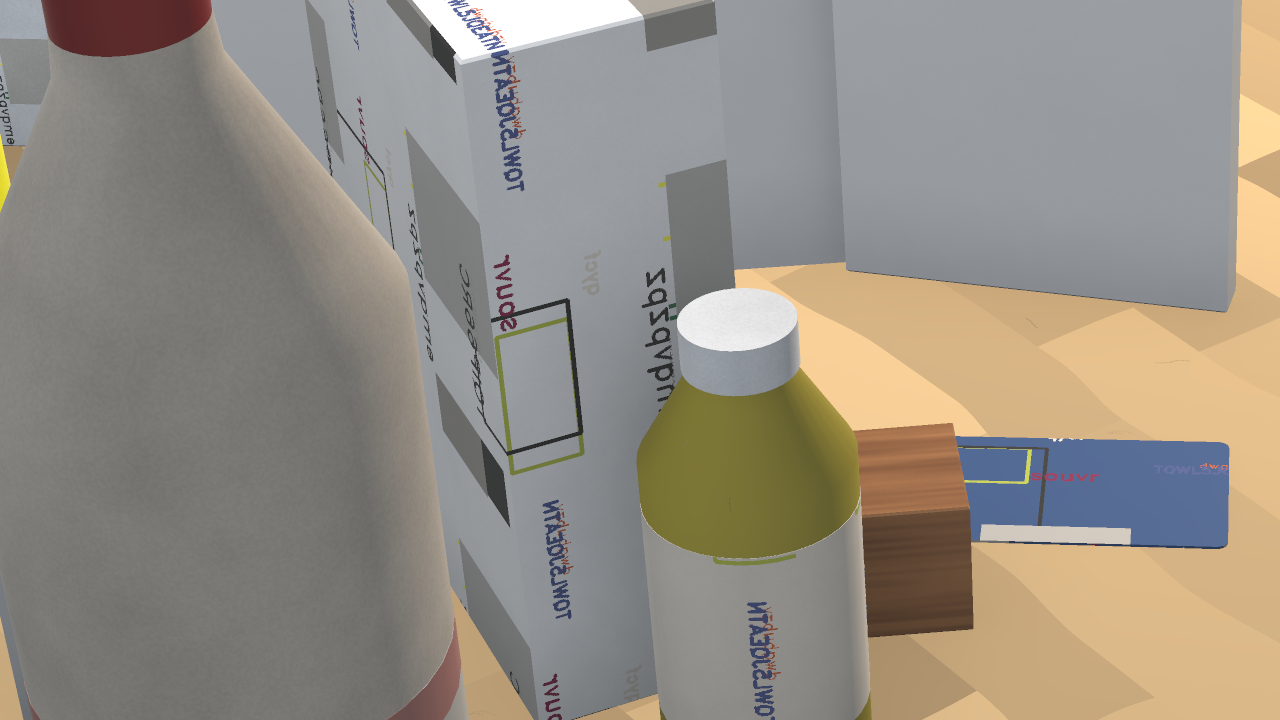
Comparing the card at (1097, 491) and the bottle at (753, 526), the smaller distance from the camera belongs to the bottle.
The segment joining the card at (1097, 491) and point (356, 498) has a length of 0.392 metres.
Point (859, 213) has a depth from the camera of 1.057 metres.
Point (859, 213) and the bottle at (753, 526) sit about 0.272 metres from each other.
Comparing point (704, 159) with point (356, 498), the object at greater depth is point (704, 159).
